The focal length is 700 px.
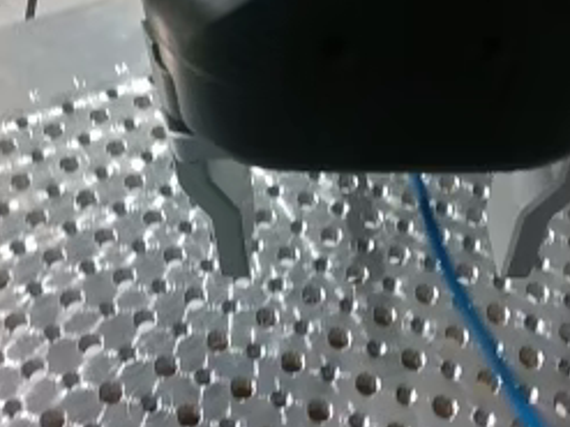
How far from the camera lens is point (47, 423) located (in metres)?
0.240

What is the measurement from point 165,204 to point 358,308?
0.091 metres

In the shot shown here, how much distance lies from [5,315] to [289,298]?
0.103 meters

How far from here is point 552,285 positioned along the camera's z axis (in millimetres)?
277

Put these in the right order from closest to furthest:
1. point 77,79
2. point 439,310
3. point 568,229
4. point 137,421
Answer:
point 137,421, point 439,310, point 568,229, point 77,79

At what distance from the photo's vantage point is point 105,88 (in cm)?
32.5

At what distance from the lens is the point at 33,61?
13.09 inches

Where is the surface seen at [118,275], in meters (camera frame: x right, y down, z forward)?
(-0.063, 0.024, 0.273)

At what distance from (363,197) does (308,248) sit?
0.035 meters

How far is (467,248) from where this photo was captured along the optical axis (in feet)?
0.951

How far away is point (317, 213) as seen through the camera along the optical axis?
29.2 cm

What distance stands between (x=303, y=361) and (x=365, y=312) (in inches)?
1.23

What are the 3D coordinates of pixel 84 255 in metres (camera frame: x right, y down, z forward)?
(-0.077, 0.016, 0.276)

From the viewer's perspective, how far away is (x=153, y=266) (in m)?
0.275

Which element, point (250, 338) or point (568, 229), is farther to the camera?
point (568, 229)

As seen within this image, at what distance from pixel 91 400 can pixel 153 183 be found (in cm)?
9.4

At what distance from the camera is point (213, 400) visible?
0.807ft

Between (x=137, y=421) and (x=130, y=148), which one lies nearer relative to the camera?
(x=137, y=421)

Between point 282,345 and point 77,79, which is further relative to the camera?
point 77,79

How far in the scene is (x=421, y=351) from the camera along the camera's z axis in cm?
25.9

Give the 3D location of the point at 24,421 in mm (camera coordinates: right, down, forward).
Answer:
(-87, 70, 240)

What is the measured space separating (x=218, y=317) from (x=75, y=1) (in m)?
0.199

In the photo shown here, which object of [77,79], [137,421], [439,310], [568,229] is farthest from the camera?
[77,79]
